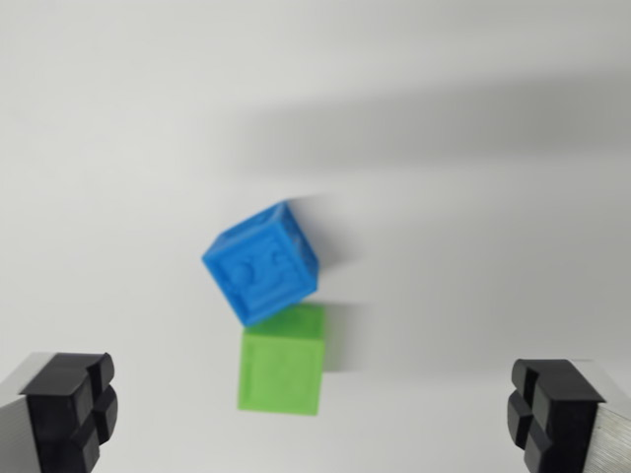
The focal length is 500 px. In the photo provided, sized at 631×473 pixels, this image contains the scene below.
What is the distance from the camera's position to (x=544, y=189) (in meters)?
0.34

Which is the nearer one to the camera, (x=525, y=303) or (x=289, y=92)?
(x=289, y=92)

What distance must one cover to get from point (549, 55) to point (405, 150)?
106mm

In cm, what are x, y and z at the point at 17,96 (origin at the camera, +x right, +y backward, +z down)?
(-20.0, -32.8, -9.3)

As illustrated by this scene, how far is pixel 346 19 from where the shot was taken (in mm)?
314

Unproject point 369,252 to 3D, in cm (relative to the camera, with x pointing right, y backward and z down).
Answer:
(3.3, -35.5, 1.0)

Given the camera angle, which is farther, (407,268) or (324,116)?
(407,268)

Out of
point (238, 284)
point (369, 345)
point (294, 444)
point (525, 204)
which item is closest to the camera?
point (238, 284)

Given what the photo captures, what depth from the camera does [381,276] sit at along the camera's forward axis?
1.180 feet

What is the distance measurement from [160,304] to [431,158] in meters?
0.22

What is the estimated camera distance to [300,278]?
0.31 m

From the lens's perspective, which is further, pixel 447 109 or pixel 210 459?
pixel 210 459

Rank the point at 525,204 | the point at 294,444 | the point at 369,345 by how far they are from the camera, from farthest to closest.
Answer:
the point at 294,444 → the point at 369,345 → the point at 525,204

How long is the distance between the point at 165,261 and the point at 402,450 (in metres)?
0.24

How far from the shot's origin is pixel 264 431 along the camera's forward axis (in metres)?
0.40

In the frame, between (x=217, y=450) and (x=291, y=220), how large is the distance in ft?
0.67

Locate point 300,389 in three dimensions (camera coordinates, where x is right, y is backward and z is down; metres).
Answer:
(-0.015, -0.325, 0.099)

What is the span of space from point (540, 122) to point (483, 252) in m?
0.09

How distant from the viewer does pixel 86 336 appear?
0.37 metres

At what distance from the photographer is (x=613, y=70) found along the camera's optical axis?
32.1cm

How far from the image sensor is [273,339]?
31.6cm

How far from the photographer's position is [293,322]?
0.34 m

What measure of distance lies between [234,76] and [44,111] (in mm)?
128
